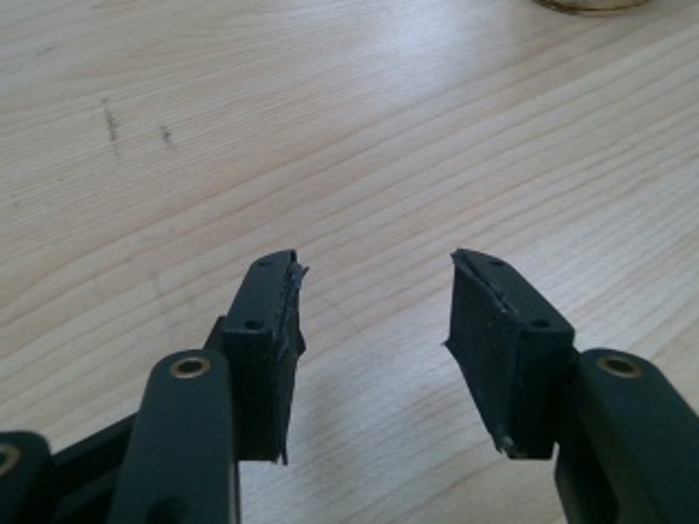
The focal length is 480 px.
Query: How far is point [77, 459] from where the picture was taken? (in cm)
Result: 6.4 centimeters.
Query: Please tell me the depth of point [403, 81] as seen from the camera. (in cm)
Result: 20.3 centimeters.
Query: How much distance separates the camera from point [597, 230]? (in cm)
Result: 16.0 centimeters.
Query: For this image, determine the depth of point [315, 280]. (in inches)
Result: 6.1 inches.
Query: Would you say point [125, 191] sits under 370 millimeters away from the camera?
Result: Yes.
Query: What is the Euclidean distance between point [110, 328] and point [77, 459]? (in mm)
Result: 94 millimeters.
